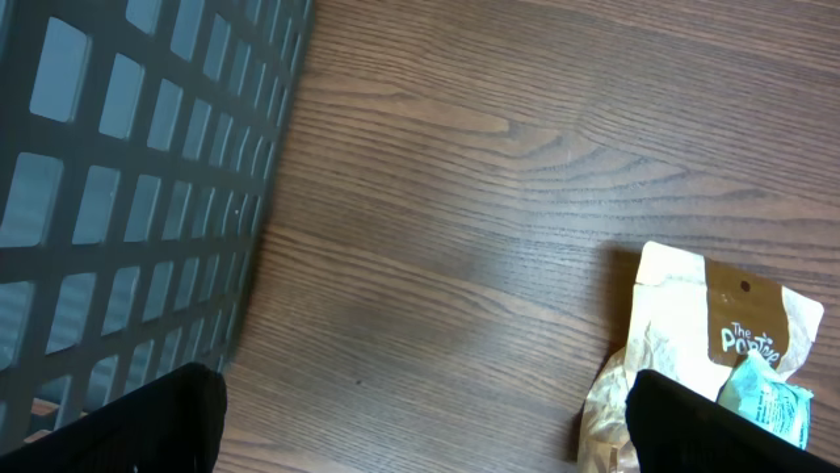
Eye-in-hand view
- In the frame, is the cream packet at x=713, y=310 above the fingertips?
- yep
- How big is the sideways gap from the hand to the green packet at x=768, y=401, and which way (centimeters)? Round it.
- 19 centimeters to the right
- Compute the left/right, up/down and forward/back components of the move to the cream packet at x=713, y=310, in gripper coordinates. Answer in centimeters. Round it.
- 18 centimeters to the right, then 8 centimeters down, then 14 centimeters forward
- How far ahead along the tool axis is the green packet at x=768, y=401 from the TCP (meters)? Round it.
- 0.10 meters
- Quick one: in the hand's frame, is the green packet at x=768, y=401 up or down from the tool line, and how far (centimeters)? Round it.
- 11 centimeters down
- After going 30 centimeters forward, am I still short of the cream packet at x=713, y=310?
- nope
